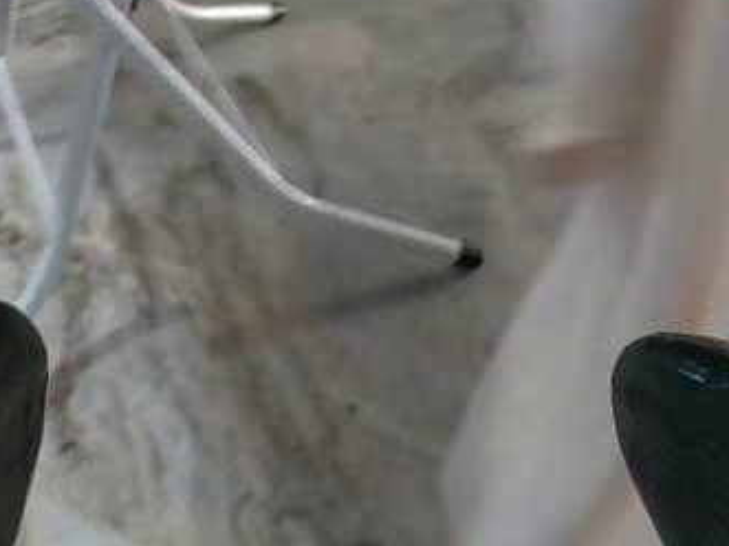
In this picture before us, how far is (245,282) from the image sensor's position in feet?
3.19

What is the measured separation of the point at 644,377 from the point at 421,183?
980 mm

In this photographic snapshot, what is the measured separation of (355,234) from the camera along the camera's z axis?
1.02m

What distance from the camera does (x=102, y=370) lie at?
90.3cm

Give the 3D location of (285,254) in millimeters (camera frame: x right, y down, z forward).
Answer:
(-90, -21, 1002)

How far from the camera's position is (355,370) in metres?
0.90

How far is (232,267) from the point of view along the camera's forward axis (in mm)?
989

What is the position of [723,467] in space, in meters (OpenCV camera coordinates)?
(0.032, 0.018, 0.083)

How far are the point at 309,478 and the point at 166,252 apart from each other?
333 mm

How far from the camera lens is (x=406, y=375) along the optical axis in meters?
0.89

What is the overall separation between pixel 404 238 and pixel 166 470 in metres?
0.33

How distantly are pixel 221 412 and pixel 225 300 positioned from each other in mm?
141

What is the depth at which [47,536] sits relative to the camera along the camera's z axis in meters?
0.79

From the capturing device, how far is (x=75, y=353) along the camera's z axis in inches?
36.16

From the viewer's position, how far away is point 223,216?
41.01 inches

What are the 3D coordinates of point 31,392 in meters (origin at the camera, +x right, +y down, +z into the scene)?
(-0.036, 0.013, 0.093)

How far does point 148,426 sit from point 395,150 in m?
0.46

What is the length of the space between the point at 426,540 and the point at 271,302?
0.31 meters
